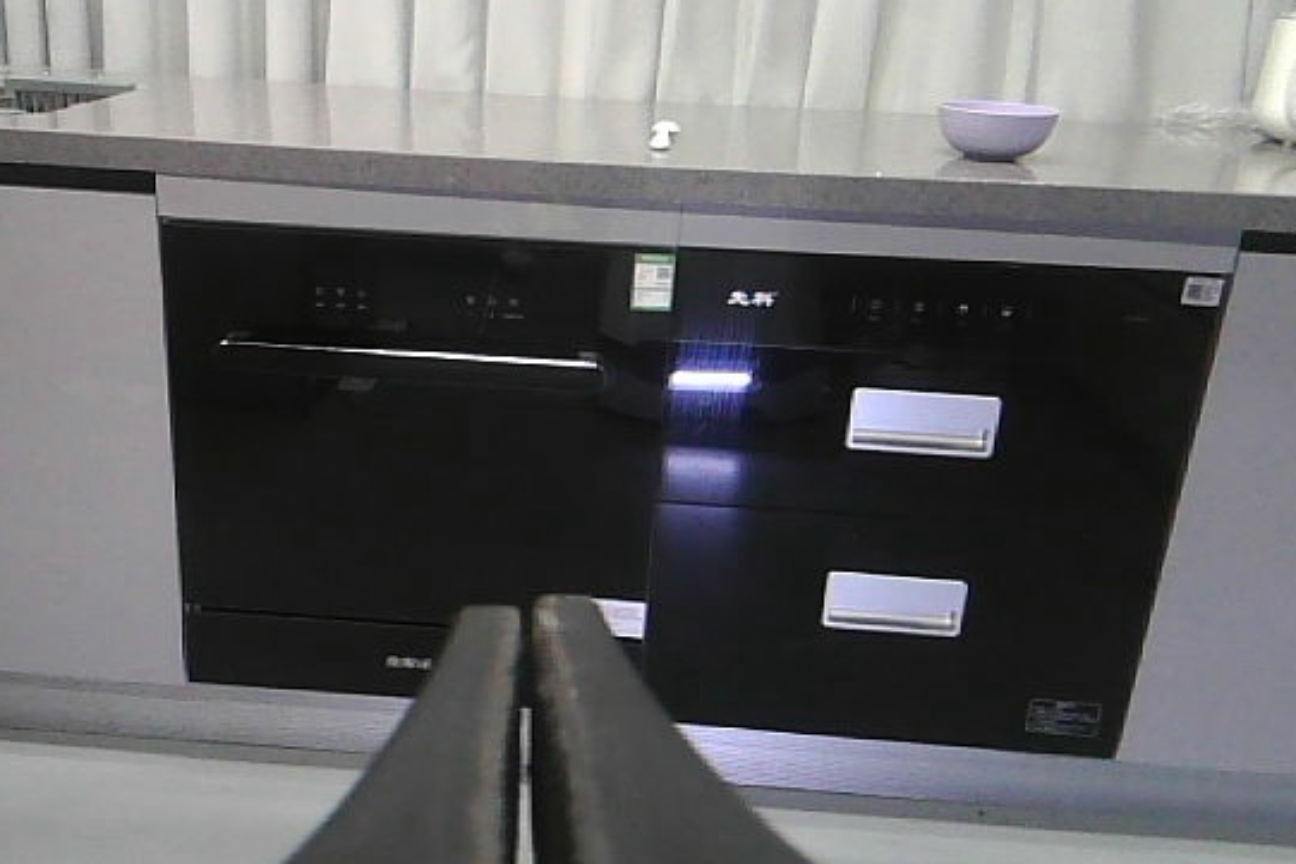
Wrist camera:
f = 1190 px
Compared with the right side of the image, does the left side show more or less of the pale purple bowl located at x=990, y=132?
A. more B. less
B
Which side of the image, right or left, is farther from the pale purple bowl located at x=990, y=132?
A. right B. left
B
